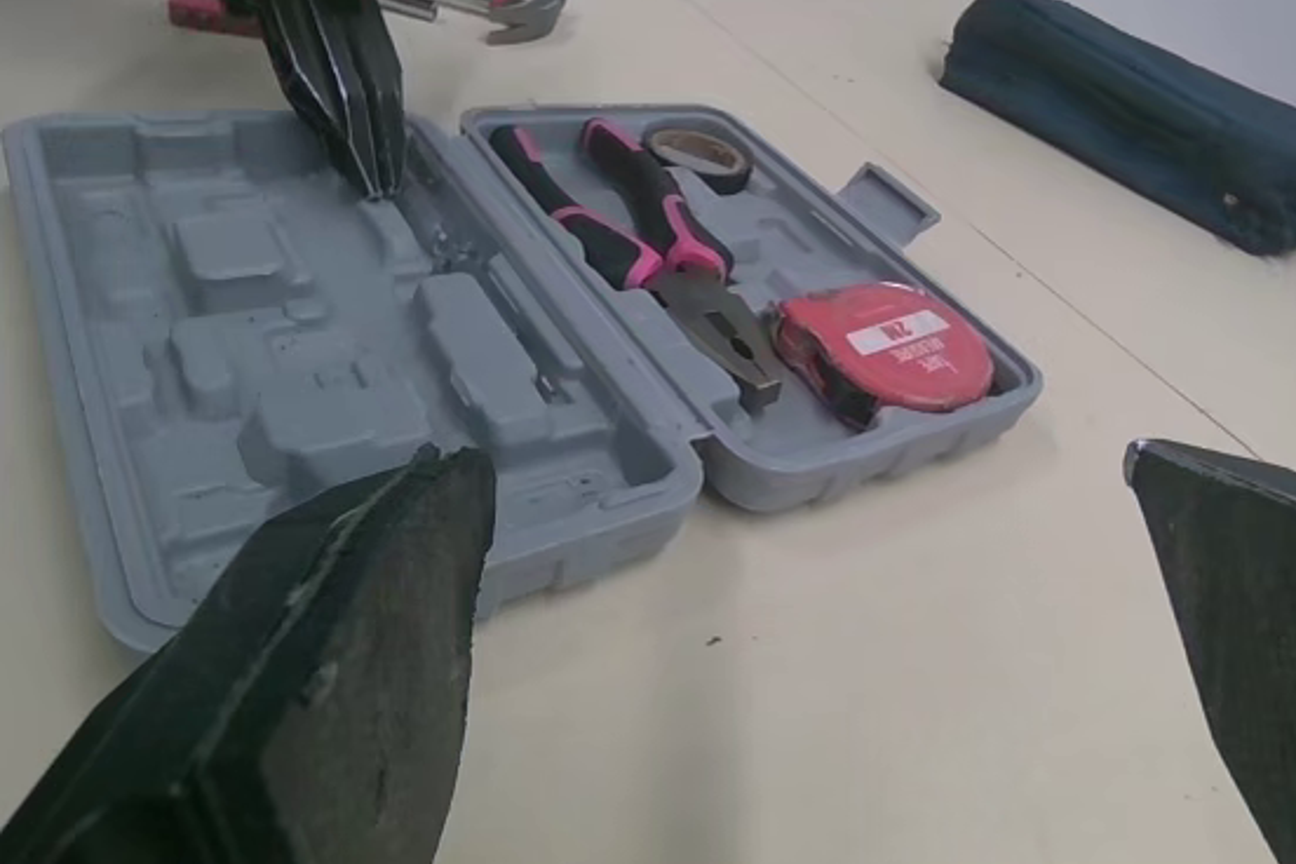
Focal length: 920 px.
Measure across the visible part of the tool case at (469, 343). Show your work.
Real size ≈ 25.0 cm
Edge pixels: (53, 389), (942, 291)
Apparent size = √((942 - 53)² + (389 - 291)²) = 894 px
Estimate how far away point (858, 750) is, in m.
0.195
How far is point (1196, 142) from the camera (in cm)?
50.8
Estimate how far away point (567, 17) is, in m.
0.497
